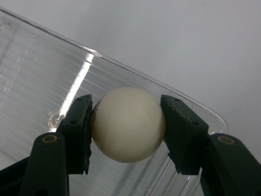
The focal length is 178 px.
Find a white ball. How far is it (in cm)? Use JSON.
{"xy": [127, 123], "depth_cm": 8.3}
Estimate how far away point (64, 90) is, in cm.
20.8
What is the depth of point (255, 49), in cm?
17.3
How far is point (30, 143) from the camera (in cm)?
21.7
